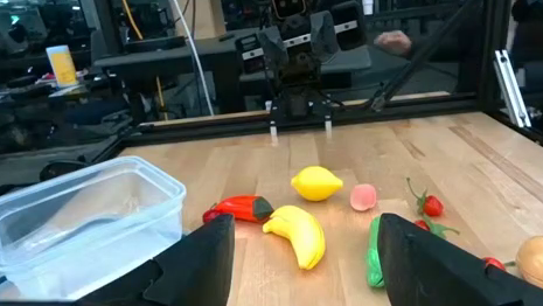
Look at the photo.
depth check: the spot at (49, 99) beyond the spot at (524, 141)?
yes
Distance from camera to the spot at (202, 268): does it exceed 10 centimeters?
no
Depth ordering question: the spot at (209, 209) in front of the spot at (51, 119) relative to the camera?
yes
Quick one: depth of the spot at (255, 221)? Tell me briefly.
44 centimeters.
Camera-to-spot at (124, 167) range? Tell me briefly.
Roughly 47 centimeters.
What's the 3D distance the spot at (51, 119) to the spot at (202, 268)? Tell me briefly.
approx 377 centimeters
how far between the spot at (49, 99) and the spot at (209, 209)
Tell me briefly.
Straight line: 175 centimeters.
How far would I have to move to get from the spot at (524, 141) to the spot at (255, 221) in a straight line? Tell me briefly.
Just about 44 centimeters.
